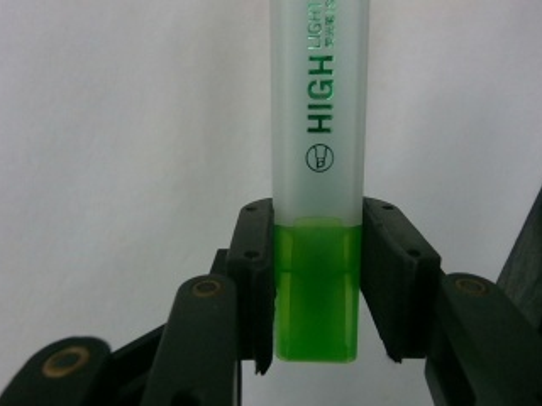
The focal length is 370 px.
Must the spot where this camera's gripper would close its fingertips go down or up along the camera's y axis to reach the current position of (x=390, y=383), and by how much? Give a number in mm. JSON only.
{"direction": "down", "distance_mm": 67}

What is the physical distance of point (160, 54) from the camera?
145 millimetres

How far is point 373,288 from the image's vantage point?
0.084m

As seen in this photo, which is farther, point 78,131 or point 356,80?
point 78,131

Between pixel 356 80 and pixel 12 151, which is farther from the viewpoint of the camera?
pixel 12 151

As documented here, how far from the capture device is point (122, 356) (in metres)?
0.063

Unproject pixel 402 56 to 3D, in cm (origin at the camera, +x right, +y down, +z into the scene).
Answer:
(5.4, -6.0, 14.9)

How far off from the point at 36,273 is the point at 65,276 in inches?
0.42

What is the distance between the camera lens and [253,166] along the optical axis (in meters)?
0.146

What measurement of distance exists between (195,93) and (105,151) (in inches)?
1.62

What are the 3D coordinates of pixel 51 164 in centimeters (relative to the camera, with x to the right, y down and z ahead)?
(-8.4, -1.5, 14.3)

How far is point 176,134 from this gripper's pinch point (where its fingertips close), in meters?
0.069

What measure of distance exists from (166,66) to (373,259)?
0.110 meters

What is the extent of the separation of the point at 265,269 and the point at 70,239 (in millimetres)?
105

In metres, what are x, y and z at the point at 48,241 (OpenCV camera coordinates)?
(-0.085, 0.015, 0.143)

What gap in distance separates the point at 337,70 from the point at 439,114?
3.62 inches

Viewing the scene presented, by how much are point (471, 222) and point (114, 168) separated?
0.146 meters

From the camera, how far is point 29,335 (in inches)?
5.64

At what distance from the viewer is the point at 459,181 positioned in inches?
5.91

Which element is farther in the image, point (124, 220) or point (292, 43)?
point (124, 220)

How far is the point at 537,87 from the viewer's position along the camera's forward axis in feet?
0.496

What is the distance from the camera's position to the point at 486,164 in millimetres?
151

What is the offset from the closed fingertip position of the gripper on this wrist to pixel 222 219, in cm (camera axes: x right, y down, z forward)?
(-3.3, -0.1, 3.3)

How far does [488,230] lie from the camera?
5.94 inches

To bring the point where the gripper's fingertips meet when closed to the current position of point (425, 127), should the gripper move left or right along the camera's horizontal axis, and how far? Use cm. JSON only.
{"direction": "right", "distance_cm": 5.0}
